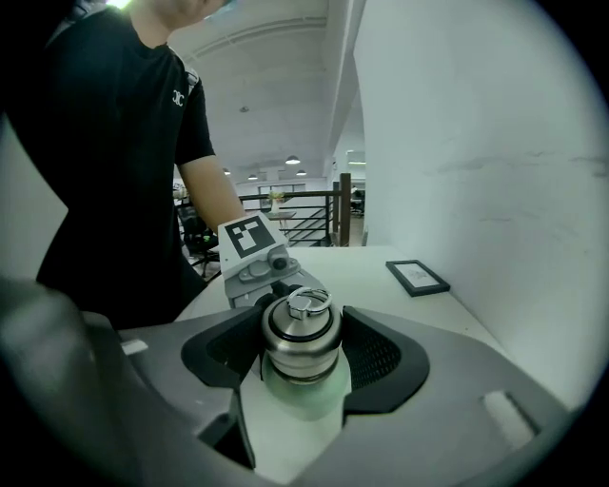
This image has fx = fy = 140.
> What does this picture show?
It shows a wide-angle view from a gripper closing around a metal-topped bottle on a white table, with a person in black standing alongside.
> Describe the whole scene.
A gripper with black finger pads is around a bottle with a metal top on a white table, next to a white wall. A person in a black T-shirt stands on the left, with a second device bearing a black and white square marker near their arm. Behind the table there are dark railings and an indoor space with ceiling lamps.
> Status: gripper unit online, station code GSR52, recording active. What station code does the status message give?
The station code is GSR52.
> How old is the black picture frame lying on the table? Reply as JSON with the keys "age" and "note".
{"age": null, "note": "The photo doesn't show how old the frame is."}
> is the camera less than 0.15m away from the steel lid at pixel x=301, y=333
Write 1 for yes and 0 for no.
1
